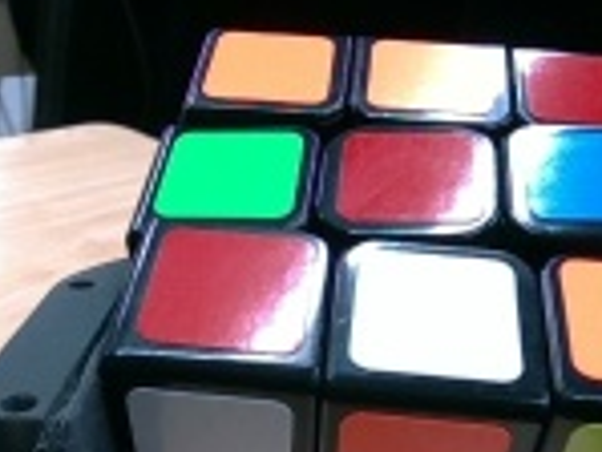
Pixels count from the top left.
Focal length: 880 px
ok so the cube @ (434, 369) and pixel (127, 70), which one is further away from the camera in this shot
Pixel (127, 70)
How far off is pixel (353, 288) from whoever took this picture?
~3.4 inches
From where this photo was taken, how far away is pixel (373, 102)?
~4.3 inches
